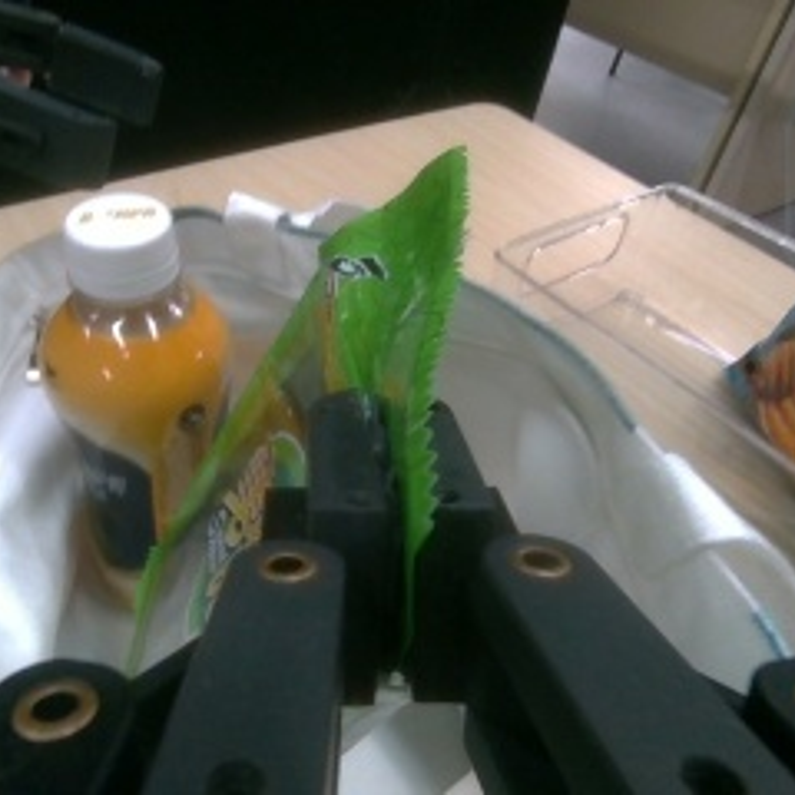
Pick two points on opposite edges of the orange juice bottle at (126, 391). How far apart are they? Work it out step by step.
Real size: about 5.1 cm
Edge pixels: (60, 411), (222, 363)
Apparent size = sqrt((222 - 60)^2 + (411 - 363)^2) = 169 px
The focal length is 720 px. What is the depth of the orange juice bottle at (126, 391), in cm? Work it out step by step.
Depth = focal length * real size / apparent size = 720 * 5.1 / 169 = 21.7 cm
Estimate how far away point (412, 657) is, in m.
0.079
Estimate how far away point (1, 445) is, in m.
0.270
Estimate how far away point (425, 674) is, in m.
0.079
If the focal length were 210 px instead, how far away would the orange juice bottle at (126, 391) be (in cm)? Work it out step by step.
Depth = focal length * real size / apparent size = 210 * 5.1 / 169 = 6.3 cm
